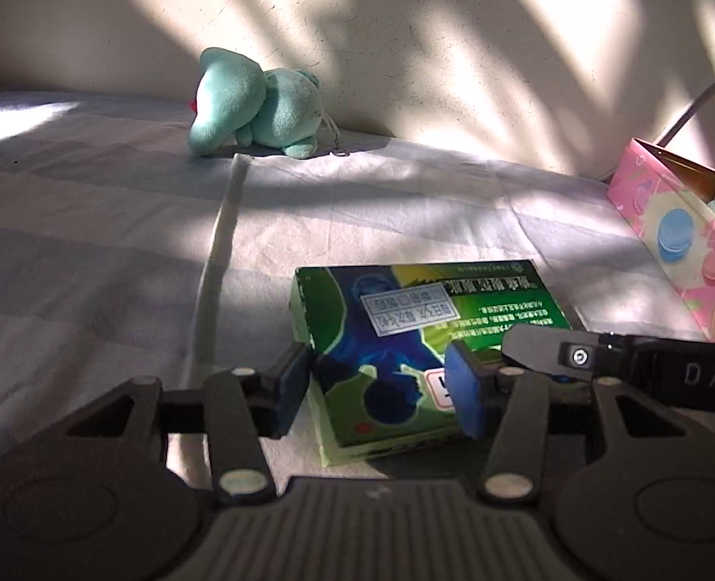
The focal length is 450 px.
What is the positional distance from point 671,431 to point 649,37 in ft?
1.52

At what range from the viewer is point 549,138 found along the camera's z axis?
0.43 meters

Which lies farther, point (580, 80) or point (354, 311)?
point (580, 80)

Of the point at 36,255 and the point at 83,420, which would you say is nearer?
the point at 83,420

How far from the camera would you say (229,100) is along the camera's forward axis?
0.956 ft

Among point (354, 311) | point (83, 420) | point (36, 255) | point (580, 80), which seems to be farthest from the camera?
point (580, 80)

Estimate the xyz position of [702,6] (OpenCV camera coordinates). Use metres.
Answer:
(0.376, -0.298, 0.304)

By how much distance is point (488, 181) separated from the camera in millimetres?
380

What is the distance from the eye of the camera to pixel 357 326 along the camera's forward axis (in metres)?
0.16

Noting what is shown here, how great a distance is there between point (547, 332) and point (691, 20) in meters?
0.46

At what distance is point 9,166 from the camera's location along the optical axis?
254 millimetres

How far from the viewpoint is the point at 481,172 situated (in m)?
0.40

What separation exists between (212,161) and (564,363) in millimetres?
273

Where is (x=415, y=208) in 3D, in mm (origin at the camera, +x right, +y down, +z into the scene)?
(41, -57, 310)

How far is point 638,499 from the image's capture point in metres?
0.05

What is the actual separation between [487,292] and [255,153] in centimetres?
22.3

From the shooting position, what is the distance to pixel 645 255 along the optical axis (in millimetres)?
331

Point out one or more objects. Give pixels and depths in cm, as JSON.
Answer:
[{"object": "sunlit wall", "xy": [446, 11], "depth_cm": 34.4}, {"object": "teal plush toy", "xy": [254, 110], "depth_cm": 30.8}, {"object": "pink patterned box", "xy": [706, 258], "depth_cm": 26.6}, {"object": "green box", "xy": [422, 342], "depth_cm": 16.5}, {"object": "pale striped sheet", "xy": [55, 253], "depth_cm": 20.4}]
